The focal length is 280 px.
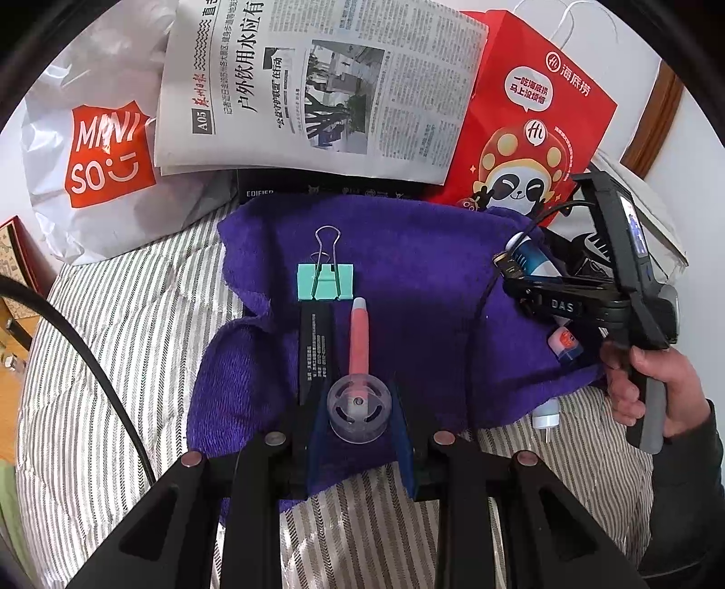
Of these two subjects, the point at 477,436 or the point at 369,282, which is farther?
the point at 369,282

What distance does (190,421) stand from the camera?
106mm

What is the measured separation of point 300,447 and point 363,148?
0.753 feet

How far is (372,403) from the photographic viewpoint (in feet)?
0.381

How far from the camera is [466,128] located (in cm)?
22.0

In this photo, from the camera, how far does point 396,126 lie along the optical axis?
20.8 cm

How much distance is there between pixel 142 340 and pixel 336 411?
0.526ft

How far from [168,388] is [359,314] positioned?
0.142 m

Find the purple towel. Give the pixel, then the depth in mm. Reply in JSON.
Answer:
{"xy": [407, 254], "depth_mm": 258}

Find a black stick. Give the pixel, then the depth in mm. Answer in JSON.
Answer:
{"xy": [316, 345], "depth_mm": 173}

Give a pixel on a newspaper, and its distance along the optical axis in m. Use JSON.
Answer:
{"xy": [317, 82], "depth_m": 0.163}

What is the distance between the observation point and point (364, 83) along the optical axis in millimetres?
173

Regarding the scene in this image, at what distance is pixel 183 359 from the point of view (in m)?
0.164

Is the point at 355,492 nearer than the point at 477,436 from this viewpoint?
Yes

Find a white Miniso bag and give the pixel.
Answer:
[90,145]

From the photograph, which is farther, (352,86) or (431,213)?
(431,213)

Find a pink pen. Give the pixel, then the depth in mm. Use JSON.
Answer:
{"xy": [359, 335], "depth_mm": 179}

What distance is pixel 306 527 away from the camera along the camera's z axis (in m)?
0.121

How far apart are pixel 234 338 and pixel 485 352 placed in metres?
0.185

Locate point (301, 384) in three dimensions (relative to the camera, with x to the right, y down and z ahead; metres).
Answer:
(-0.033, 0.041, 0.156)

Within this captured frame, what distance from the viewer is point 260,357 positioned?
0.148 metres

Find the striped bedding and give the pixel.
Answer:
(113, 363)

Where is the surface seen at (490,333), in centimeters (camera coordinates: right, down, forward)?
(11.5, 1.6, 22.2)
